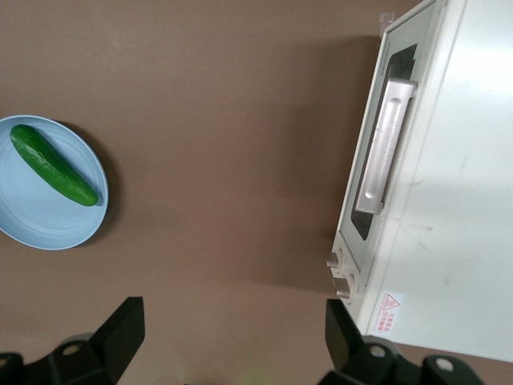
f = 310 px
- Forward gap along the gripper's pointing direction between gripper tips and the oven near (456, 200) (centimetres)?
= 14.8
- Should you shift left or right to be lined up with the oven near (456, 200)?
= right
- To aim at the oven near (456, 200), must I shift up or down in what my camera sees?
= up
